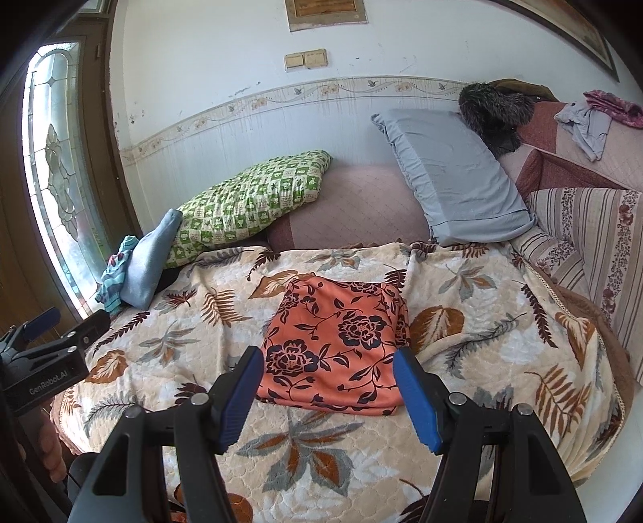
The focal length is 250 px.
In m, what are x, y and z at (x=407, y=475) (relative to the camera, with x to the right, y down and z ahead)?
(0.101, 0.238, 0.226)

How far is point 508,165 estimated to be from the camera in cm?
64.3

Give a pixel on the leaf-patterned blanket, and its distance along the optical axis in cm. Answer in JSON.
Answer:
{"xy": [474, 346], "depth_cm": 38.0}

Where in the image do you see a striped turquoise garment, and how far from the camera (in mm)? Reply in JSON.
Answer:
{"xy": [116, 274], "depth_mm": 580}

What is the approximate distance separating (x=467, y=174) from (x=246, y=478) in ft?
2.874

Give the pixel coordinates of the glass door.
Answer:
(52, 181)

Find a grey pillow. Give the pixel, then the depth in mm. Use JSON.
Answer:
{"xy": [458, 181], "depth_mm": 603}

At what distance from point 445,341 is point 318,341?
0.716 ft

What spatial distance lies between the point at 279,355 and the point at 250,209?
0.493m

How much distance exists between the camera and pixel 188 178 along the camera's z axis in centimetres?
100.7

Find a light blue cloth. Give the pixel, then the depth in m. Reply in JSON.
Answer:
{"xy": [150, 262], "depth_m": 0.610}

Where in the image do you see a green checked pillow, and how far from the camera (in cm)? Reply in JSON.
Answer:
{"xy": [249, 197], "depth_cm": 69.2}

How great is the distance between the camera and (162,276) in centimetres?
67.4

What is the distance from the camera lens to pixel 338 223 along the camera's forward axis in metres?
0.755

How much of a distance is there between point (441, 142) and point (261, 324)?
76.3 centimetres

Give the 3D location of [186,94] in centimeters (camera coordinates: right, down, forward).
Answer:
(-65.7, -89.1, 76.3)

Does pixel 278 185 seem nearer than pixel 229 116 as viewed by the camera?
Yes

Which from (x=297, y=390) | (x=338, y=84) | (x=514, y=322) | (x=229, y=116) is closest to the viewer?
(x=297, y=390)

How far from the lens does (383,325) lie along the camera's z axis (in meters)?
0.379

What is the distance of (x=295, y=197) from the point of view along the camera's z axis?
69.3cm

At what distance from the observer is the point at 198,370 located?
0.401 metres

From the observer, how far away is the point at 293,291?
0.499 m

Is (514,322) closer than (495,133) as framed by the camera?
Yes
